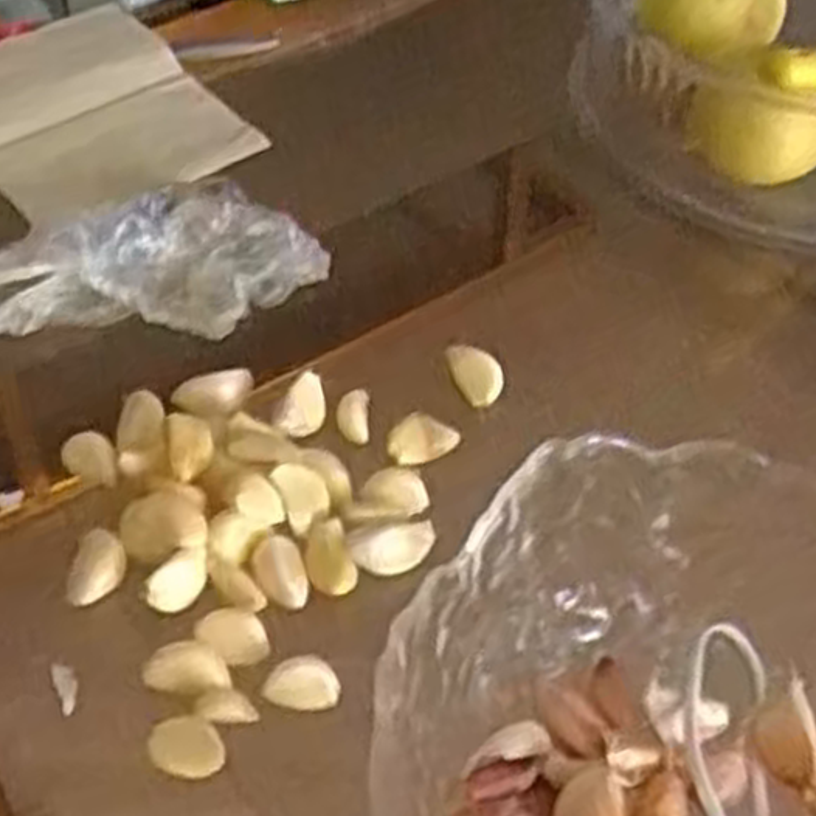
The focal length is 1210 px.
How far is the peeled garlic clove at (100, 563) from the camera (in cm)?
42.2
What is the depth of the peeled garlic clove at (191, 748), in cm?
37.5
